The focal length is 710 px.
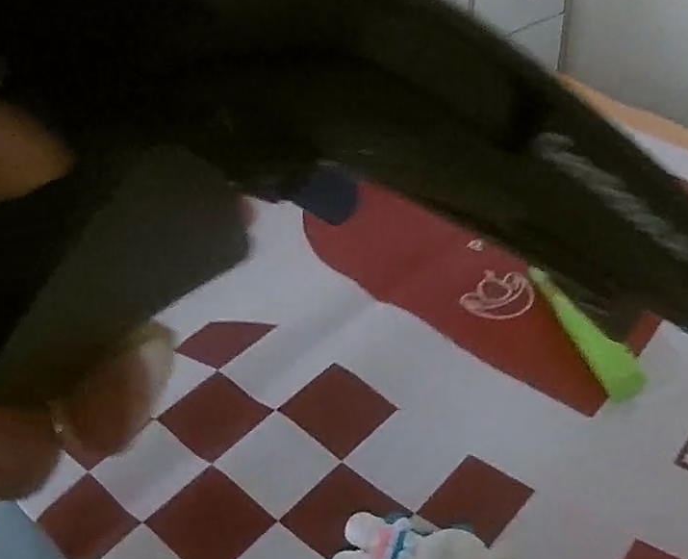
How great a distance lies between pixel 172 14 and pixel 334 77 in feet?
0.080

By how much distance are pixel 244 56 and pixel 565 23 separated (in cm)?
118.4

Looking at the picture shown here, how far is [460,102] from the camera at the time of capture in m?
0.097

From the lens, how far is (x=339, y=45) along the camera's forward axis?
0.309ft

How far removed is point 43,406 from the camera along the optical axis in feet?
0.381

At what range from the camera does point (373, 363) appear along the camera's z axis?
0.288 metres

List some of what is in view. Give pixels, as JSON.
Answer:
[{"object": "cylinder", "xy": [596, 345]}]

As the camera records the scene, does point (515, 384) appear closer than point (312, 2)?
No

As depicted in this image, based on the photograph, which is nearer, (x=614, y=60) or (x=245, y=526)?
(x=245, y=526)

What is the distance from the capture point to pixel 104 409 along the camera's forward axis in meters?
0.124

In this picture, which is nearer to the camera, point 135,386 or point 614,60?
point 135,386

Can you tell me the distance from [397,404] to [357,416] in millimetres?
17

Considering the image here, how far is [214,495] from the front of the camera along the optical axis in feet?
0.785

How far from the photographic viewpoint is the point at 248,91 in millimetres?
97

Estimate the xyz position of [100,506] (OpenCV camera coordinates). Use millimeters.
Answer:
(-88, 77, 234)

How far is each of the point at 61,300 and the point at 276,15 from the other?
5.5cm

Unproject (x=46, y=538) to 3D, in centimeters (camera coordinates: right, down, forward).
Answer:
(-10.9, 8.8, 23.0)

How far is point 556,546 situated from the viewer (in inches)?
8.59
